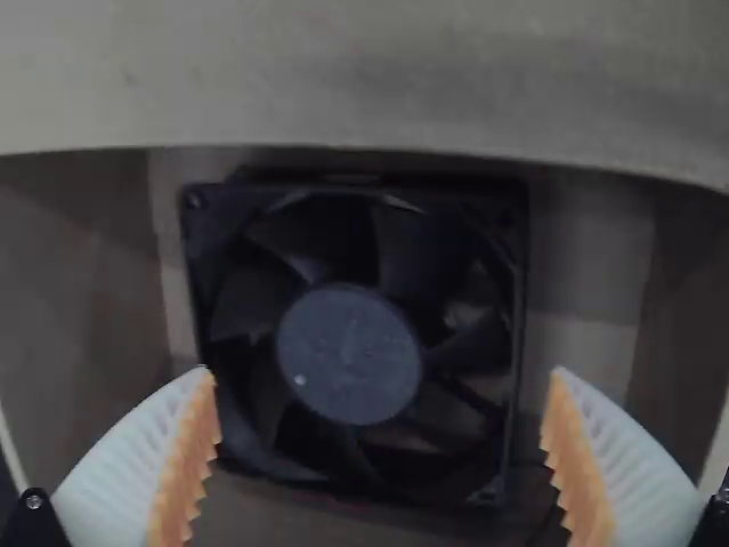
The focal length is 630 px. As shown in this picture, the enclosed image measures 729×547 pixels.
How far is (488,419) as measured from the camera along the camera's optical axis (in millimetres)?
174

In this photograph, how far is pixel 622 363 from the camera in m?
0.178

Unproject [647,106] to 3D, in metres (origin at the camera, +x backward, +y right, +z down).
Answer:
(-0.077, 0.040, -0.024)

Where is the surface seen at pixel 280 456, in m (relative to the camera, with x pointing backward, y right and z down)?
(-0.198, -0.028, 0.060)

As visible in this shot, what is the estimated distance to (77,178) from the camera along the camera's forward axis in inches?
6.54

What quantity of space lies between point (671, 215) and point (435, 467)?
0.103 m

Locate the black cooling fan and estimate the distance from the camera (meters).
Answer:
(350, 352), 0.175 meters

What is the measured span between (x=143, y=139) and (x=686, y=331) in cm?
11.9

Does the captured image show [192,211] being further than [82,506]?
Yes

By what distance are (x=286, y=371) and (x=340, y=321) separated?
0.081 ft

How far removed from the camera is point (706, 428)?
98 millimetres

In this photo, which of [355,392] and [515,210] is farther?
[355,392]

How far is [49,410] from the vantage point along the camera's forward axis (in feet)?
0.528

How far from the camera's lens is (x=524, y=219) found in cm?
16.0

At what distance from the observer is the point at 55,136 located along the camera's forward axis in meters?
0.108

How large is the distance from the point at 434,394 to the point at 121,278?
0.107 metres

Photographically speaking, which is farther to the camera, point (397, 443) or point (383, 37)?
point (397, 443)

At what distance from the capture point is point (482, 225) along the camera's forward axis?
15.7cm
